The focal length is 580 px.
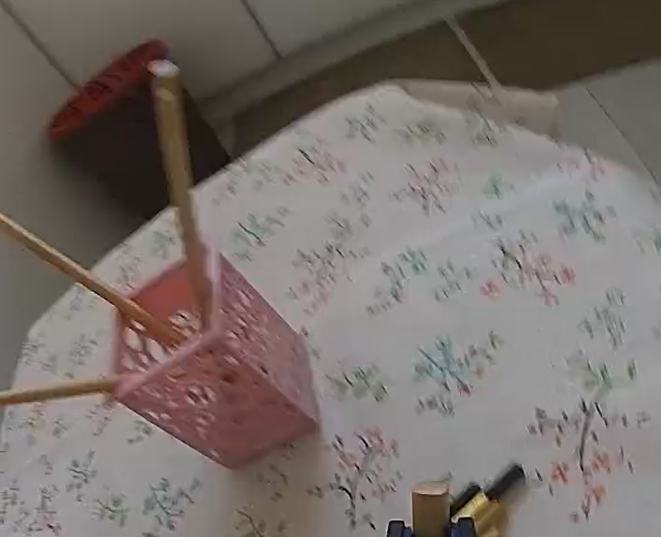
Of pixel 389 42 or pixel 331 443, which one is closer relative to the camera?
pixel 331 443

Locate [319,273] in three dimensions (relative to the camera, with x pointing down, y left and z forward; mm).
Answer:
(3, 8, 403)

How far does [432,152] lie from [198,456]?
0.896 ft

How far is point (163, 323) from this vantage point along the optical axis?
317 millimetres

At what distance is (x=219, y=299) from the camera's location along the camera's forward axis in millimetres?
270

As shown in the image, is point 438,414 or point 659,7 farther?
point 659,7

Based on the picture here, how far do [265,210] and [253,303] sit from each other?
162 millimetres

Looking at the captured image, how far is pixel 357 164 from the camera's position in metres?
0.456

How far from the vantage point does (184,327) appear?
33.6 cm

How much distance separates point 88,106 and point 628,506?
44.62 inches

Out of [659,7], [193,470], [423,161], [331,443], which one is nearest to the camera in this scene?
[331,443]

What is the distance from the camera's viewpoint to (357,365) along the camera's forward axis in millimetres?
335

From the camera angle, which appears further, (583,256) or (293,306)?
(293,306)

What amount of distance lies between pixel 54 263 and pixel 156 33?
92.7cm

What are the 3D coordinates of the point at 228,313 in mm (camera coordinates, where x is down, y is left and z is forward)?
(21, 51, 284)

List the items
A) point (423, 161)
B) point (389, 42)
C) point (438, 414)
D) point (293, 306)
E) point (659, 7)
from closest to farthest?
point (438, 414)
point (293, 306)
point (423, 161)
point (659, 7)
point (389, 42)

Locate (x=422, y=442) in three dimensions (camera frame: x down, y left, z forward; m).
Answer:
(0.088, -0.046, 0.283)

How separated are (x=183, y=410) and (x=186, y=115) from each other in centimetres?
83.1

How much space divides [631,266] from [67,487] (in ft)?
1.410

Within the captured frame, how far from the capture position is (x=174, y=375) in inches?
10.61

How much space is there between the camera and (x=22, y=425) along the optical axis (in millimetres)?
494

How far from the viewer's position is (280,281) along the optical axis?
417mm

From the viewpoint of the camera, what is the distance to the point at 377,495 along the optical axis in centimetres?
27.6
